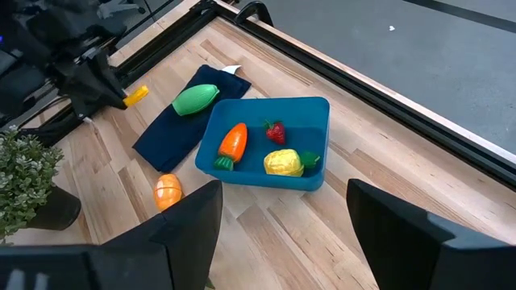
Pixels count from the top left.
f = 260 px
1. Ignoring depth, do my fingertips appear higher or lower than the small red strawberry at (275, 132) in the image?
In the image, the fingertips appear lower than the small red strawberry at (275, 132).
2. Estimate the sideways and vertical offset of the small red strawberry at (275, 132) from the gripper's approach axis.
It's 0.8 centimetres right and 7.1 centimetres down.
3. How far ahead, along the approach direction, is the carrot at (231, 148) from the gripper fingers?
Approximately 29.0 centimetres.
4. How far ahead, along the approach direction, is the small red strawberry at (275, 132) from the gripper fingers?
Approximately 29.8 centimetres.
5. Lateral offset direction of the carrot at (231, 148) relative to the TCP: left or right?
From what I can see, left.
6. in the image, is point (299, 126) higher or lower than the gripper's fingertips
In the image, point (299, 126) appears higher than the gripper's fingertips.
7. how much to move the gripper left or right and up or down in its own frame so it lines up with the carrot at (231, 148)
Shift 6.0 centimetres left and 9.5 centimetres down.
